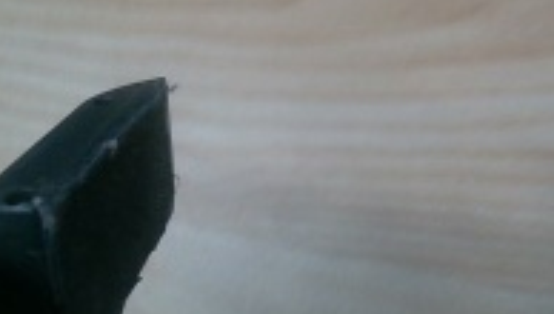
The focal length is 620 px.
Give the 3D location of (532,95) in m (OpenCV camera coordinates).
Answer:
(0.063, -0.015, 0.146)

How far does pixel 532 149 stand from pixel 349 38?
5.9cm

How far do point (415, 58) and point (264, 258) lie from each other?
6.6 centimetres

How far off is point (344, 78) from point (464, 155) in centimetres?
3.9

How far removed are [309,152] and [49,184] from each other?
0.086 meters

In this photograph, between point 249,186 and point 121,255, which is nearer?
point 121,255

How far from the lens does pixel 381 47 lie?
0.165m

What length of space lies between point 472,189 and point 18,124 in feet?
0.399

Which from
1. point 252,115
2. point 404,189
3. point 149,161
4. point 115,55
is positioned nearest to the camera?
point 149,161

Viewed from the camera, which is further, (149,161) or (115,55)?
(115,55)

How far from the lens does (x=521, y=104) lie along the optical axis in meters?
0.145

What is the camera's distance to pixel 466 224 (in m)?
0.131

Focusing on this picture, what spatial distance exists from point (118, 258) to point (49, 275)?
0.015 meters

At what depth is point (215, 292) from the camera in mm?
135

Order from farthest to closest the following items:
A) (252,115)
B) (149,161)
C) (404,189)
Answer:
1. (252,115)
2. (404,189)
3. (149,161)

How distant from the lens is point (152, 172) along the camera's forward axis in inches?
3.68

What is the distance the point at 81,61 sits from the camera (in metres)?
0.187

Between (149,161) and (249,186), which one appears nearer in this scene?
(149,161)

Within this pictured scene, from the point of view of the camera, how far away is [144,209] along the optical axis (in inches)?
3.59

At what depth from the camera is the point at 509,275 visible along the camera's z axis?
122 millimetres

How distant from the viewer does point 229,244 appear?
0.462 ft

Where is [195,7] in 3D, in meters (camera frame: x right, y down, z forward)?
(-0.025, -0.047, 0.192)

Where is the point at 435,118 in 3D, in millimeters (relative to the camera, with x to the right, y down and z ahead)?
(39, -9, 148)
